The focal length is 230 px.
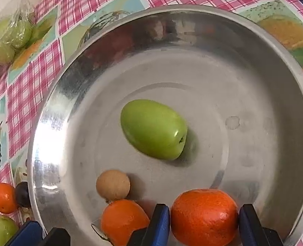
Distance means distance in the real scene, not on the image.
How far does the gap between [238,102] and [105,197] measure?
0.410ft

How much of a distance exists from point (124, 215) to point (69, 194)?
8.3 cm

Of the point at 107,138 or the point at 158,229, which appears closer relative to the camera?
the point at 158,229

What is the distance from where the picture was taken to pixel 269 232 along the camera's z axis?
0.080 meters

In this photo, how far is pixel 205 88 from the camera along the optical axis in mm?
176

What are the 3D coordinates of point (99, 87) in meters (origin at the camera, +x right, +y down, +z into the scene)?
(-0.051, -0.035, 0.218)

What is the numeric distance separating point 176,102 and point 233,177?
7.6 centimetres

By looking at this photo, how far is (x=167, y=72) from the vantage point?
195 mm

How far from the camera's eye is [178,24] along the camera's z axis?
18.2cm

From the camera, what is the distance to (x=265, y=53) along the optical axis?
0.453 feet

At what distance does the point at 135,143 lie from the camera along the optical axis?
161mm

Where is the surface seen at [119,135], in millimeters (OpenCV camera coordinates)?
(-27, 10, 195)

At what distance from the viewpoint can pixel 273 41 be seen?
131 millimetres

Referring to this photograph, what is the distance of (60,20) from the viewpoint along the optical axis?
1.014 feet

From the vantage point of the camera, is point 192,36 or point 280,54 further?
point 192,36

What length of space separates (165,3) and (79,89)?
0.425 feet

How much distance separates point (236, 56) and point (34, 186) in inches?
8.00

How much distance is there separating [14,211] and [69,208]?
0.375ft

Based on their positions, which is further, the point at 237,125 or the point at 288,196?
the point at 237,125

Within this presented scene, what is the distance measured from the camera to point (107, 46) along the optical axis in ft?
0.675

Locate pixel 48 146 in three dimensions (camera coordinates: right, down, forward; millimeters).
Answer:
(-101, 19, 203)

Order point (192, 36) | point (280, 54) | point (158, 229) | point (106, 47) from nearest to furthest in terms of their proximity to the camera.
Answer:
point (158, 229) → point (280, 54) → point (192, 36) → point (106, 47)

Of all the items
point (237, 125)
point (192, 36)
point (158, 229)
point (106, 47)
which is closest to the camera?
point (158, 229)
